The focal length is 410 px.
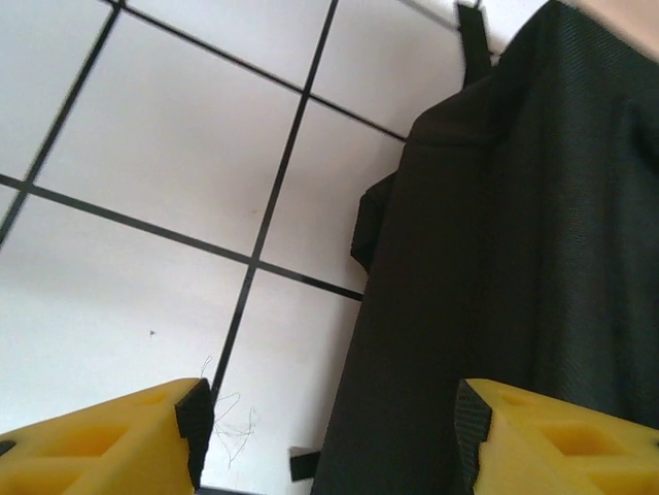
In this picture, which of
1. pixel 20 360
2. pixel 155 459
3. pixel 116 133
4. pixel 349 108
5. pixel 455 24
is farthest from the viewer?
pixel 455 24

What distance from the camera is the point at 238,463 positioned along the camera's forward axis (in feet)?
0.58

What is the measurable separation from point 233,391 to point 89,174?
4.52 inches

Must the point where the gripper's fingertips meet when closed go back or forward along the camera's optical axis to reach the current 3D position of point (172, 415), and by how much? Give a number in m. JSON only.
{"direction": "back", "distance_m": 0.020}

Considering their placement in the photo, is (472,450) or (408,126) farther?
(408,126)

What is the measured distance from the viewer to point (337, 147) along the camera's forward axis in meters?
0.23

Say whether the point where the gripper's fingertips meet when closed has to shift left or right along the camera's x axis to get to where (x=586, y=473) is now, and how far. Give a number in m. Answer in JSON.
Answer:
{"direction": "right", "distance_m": 0.035}

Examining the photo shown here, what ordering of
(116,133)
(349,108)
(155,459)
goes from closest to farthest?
1. (155,459)
2. (116,133)
3. (349,108)

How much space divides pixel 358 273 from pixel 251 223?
0.203 ft

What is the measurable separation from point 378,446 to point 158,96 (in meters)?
0.18

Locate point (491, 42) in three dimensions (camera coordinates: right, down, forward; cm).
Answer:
(11.8, -14.9, 29.2)

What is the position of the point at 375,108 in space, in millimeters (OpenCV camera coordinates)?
(28, -84, 242)

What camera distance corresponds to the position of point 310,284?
0.675 feet

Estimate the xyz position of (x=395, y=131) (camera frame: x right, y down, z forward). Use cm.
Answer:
(4.1, -7.1, 24.4)

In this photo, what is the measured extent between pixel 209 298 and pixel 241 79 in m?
0.12

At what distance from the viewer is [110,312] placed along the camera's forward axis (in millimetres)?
170

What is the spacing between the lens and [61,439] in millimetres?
66

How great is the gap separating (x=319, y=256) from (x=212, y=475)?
0.361 ft

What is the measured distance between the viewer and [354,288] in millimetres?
214

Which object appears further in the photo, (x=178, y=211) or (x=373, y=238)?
(x=373, y=238)

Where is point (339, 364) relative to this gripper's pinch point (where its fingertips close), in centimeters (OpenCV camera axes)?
(0.4, 2.3, 10.9)

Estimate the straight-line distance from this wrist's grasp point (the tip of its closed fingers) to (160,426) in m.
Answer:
0.04

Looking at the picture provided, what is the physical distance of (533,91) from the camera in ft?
0.45

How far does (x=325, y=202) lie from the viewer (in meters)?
0.22

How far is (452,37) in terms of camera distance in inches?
10.92

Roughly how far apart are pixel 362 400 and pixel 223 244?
0.09 metres
